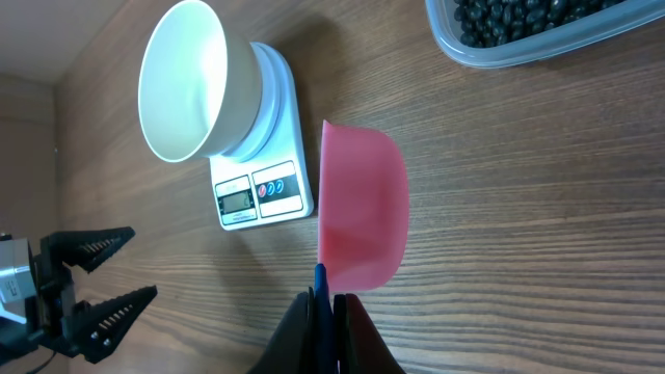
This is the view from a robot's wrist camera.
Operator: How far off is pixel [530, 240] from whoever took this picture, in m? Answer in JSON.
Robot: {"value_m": 0.251}
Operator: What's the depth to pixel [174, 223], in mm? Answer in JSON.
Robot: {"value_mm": 544}
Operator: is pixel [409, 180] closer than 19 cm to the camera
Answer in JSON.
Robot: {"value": false}
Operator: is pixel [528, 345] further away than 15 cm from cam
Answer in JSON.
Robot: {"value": true}
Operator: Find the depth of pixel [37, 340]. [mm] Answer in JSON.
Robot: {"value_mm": 306}
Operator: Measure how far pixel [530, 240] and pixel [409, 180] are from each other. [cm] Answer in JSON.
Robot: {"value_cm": 10.6}
